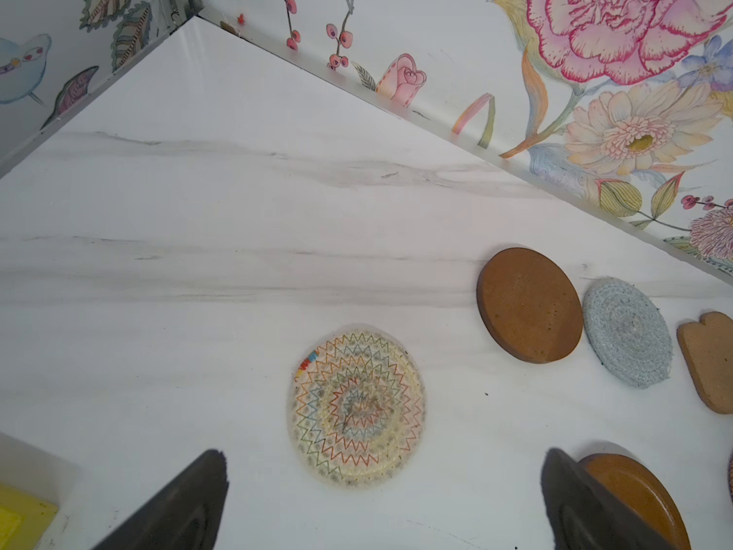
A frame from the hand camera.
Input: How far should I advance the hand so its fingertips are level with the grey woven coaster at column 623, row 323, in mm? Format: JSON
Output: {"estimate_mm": 219}
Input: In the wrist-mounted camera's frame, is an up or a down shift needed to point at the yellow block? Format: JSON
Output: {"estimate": "down"}
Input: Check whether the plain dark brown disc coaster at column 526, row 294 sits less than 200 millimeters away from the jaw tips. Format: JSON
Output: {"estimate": false}
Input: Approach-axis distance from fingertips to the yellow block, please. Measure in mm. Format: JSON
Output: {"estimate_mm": 32}
